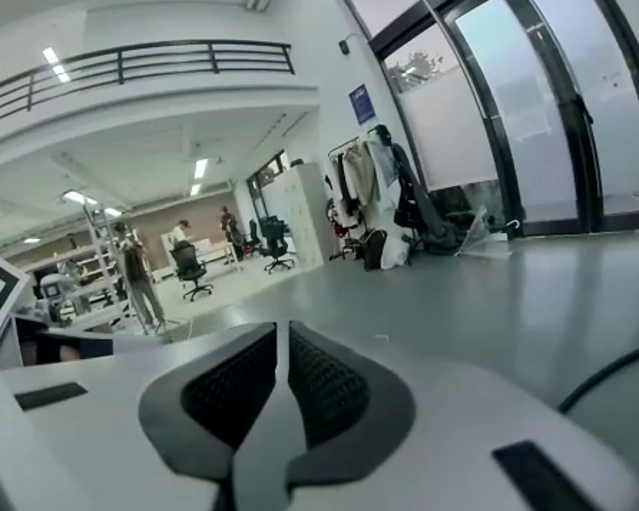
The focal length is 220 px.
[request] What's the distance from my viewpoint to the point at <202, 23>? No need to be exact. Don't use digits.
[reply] one hundred seventy-nine centimetres
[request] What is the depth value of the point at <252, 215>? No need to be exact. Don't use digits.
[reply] five hundred fifty-four centimetres
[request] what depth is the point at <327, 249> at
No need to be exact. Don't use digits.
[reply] three hundred sixty-eight centimetres
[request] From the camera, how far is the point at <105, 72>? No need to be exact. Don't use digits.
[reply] one hundred nineteen centimetres
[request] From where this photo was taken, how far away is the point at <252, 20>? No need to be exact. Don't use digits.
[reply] two hundred twenty-five centimetres
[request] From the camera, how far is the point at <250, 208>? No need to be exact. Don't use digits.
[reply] five hundred forty-seven centimetres
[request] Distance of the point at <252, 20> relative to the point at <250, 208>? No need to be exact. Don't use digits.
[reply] four hundred thirty-two centimetres
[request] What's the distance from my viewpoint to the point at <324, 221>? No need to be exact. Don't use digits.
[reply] three hundred sixty centimetres
